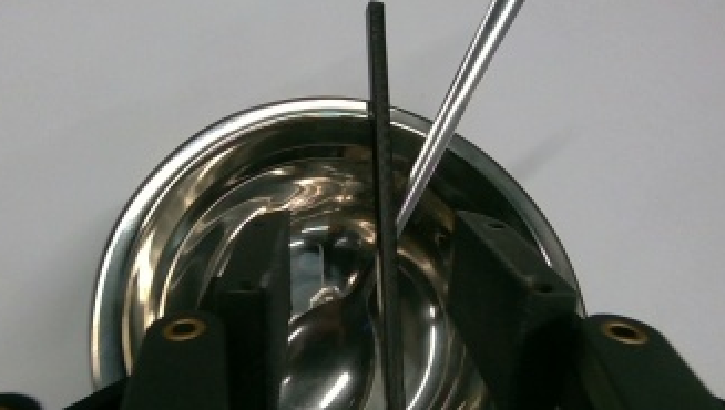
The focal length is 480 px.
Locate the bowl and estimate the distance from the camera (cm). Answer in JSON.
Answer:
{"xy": [191, 207], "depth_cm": 14.2}

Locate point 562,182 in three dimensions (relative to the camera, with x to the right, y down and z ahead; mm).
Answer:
(95, -10, 238)

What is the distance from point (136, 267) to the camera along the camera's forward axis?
123 millimetres

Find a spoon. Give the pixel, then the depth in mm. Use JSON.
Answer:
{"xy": [331, 362], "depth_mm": 149}

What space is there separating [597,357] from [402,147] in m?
0.11

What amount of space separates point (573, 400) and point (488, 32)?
123mm

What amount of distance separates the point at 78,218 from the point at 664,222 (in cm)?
26.1

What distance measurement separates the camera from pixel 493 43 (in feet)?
0.53

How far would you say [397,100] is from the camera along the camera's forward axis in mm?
237

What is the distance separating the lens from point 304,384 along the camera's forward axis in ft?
0.47

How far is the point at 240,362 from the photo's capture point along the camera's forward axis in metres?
0.07

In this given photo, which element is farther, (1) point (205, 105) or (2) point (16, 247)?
(1) point (205, 105)

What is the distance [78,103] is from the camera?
0.20 metres

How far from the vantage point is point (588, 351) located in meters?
0.07

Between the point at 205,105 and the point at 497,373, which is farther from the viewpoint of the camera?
the point at 205,105

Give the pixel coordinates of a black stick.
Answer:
[380,173]

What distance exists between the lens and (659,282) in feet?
0.73

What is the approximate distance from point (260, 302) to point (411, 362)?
106mm

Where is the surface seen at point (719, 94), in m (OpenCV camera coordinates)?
(0.210, -0.065, 0.299)
